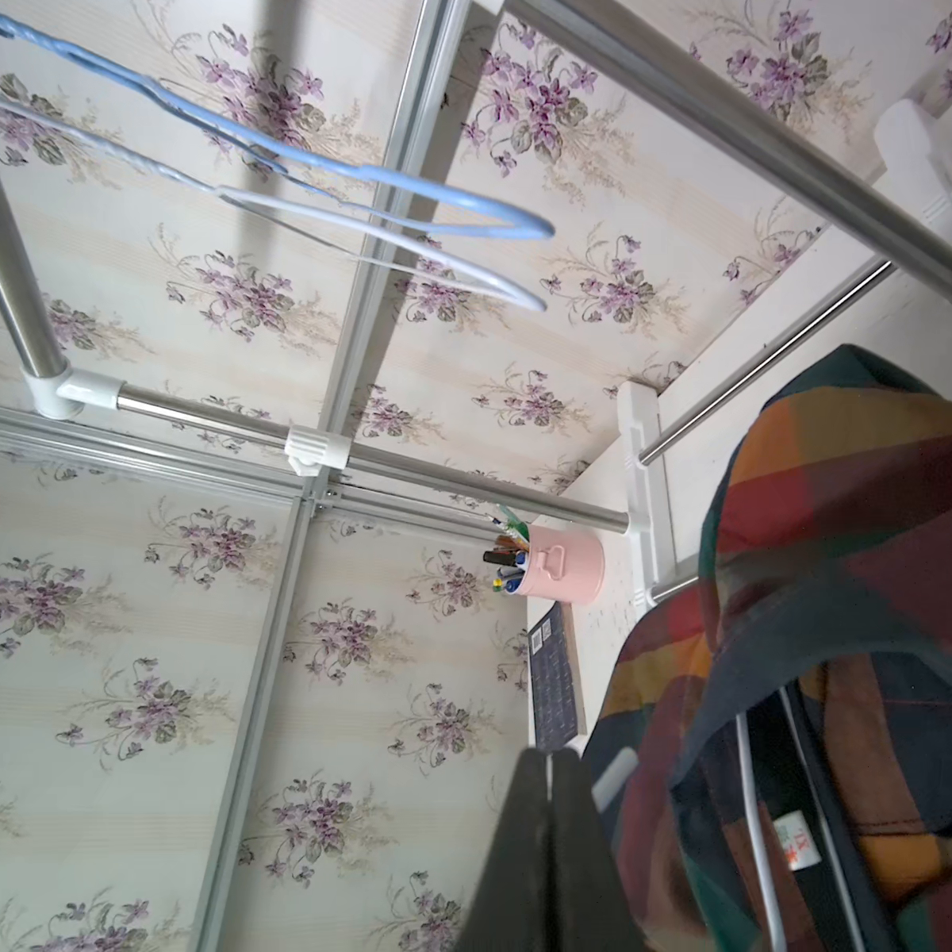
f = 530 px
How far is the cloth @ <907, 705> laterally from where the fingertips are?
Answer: Something like 14.8 cm right.
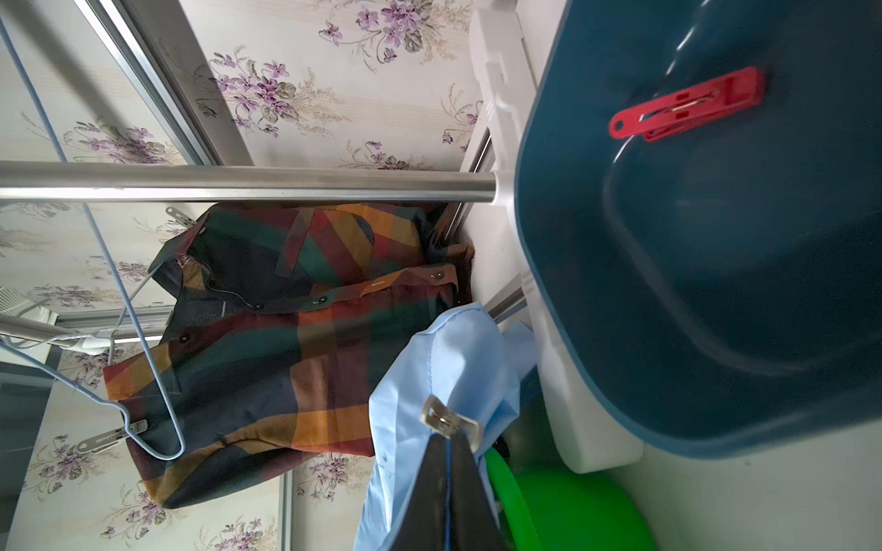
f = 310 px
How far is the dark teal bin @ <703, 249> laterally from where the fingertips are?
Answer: Something like 12.4 cm right.
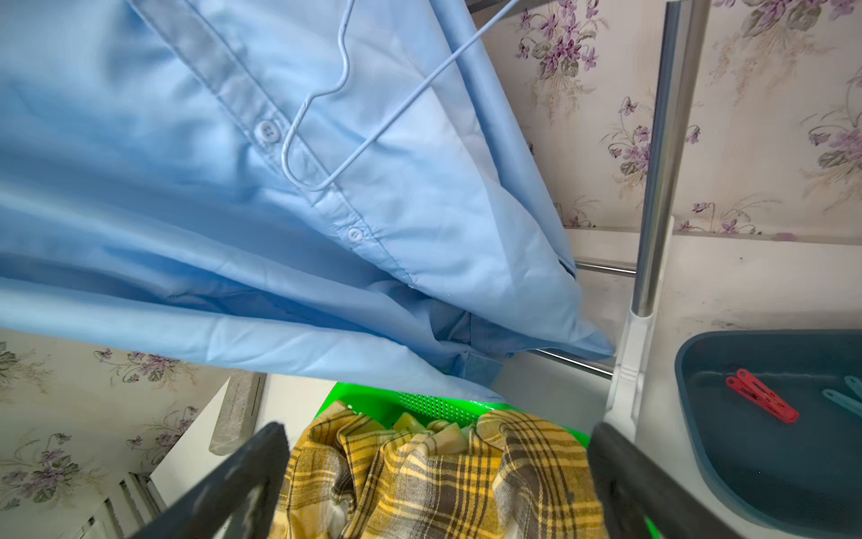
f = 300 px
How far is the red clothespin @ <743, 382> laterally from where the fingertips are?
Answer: Something like 33.3 cm right.
